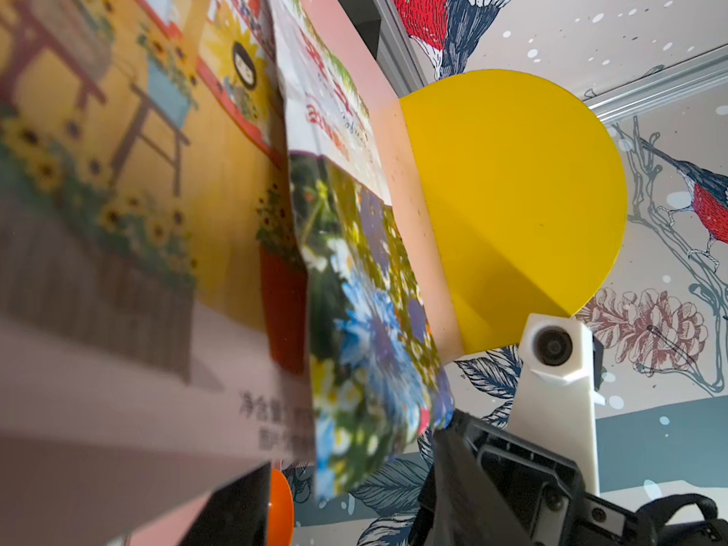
the sunflower-stall seed bag seen at (72, 125) depth from viewpoint:
4.8 cm.
lateral correction for the sunflower-stall seed bag seen at (72, 125):
Left.
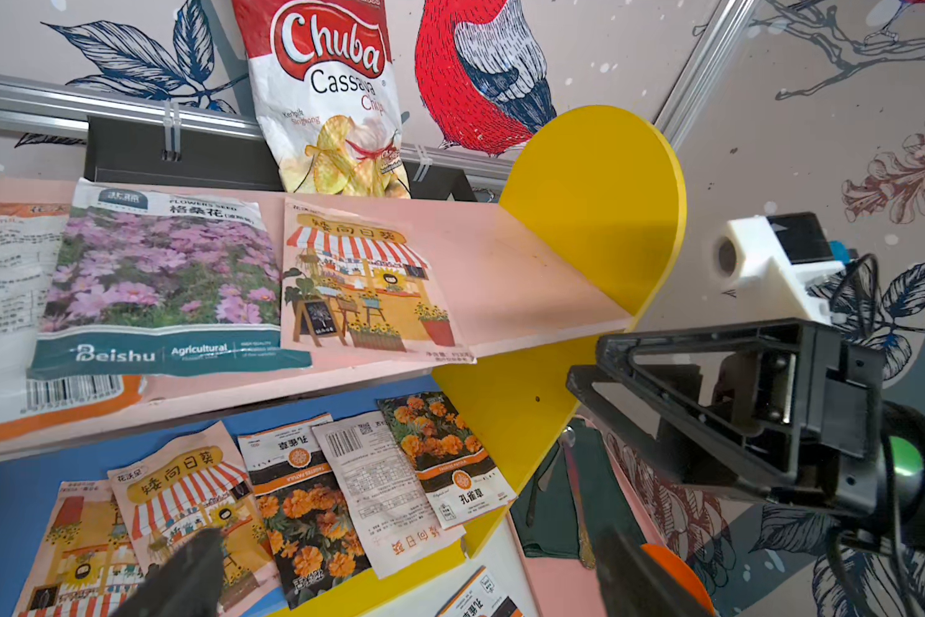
the blue board seen at (9, 554) depth from viewpoint:
33.6 cm.
lateral correction for the blue board seen at (9, 554):
Left.
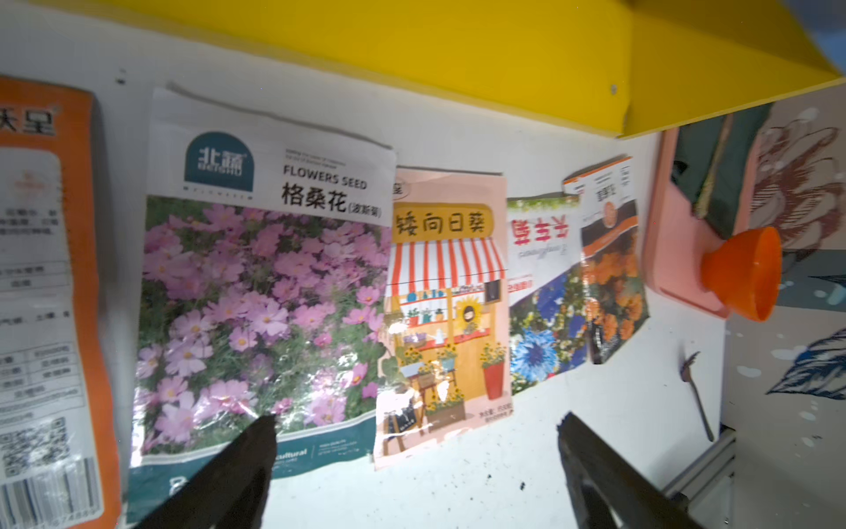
the pink-flower packet seen at (257, 297) depth from viewpoint:
14.4 cm.
lateral correction for the pink-flower packet seen at (257, 297):
Left.
